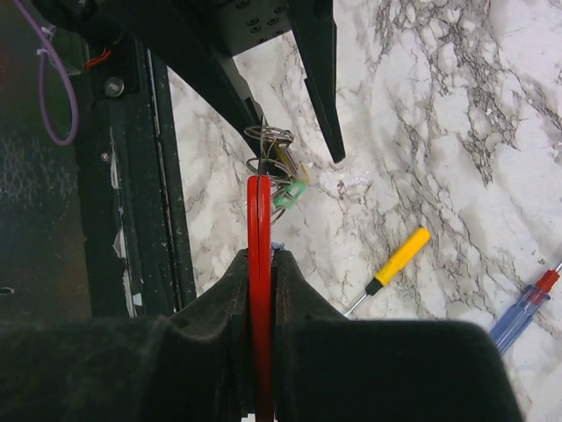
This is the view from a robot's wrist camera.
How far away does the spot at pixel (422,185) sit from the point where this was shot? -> approximately 41.7 cm
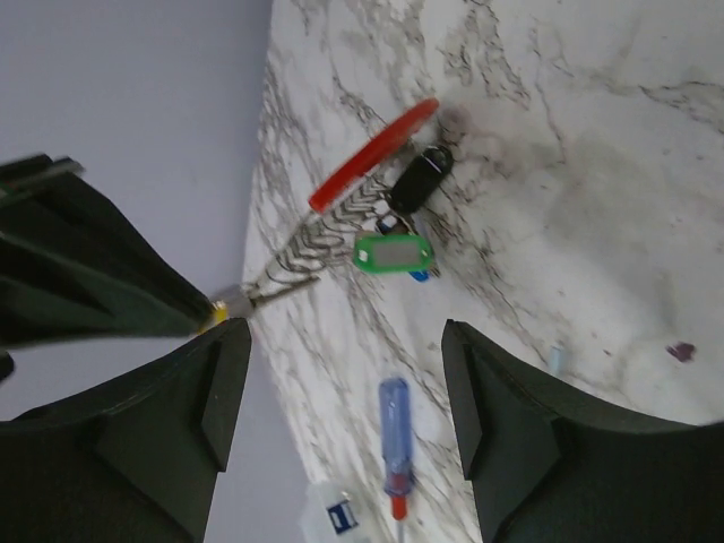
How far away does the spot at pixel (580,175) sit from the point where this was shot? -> approximately 18.7 cm
